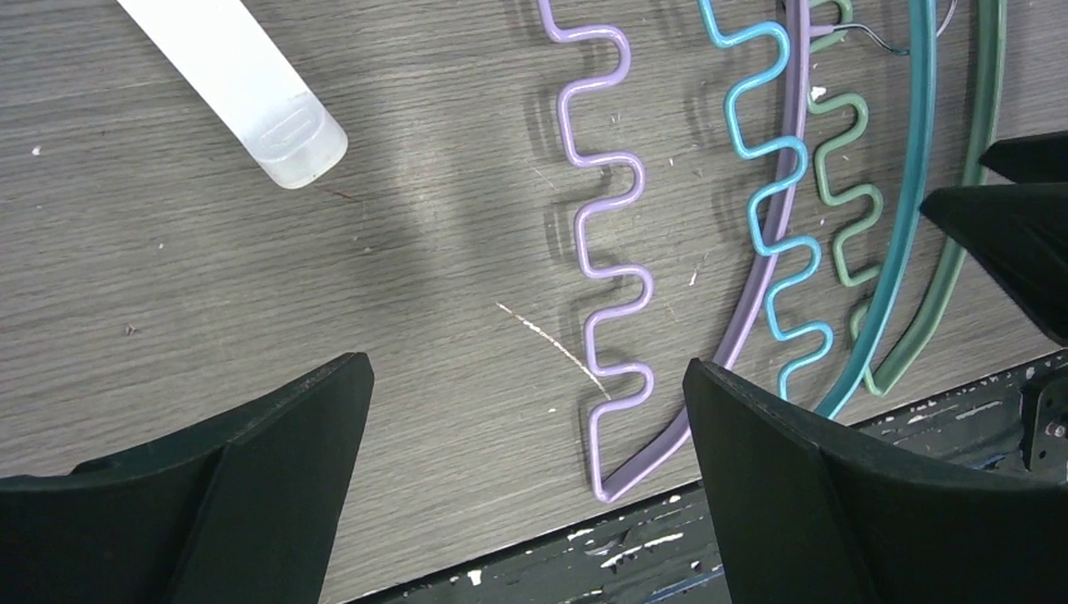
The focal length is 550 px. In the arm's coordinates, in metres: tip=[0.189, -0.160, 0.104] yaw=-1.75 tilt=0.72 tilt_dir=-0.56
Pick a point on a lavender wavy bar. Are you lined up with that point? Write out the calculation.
Lavender wavy bar: at (610, 487)
Spot straight below the gripper: (460, 304)
Gap right in the image ~ 0.073 m
Gap up in the image ~ -0.101 m
Image right, in the arm's axes = (cos(yaw), sin(yaw)) = (cos(-1.75), sin(-1.75)) = (-0.178, -0.984)
Image up, in the arm's axes = (-sin(yaw), cos(yaw)) = (0.984, -0.178)
Move = gap right * image right + gap up * image up = 0.073 * (-0.178, -0.984) + (-0.101) * (0.984, -0.178) = (-0.112, -0.054) m
Goal = tip + move = (0.189, -0.160) + (-0.112, -0.054) = (0.077, -0.214) m
Distance to move = sqrt((-0.112)**2 + (-0.054)**2) = 0.124 m
Lined up (within 0.02 m)? 0.124 >= 0.02, so no
